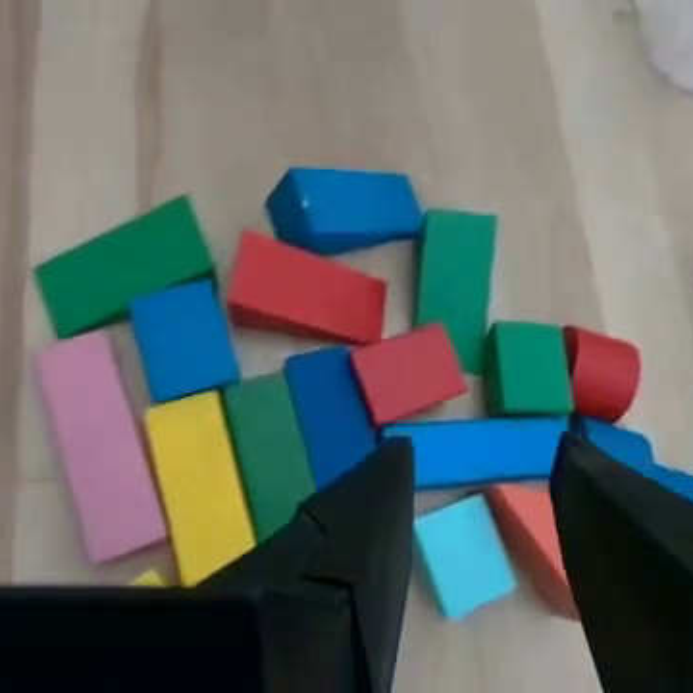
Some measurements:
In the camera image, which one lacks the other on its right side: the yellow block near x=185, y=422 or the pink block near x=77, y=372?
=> The yellow block
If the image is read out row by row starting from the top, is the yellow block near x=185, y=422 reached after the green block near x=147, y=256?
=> Yes
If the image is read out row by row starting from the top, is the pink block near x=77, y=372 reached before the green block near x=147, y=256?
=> No
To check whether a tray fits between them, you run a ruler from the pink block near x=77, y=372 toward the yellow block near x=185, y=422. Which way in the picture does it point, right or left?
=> Right
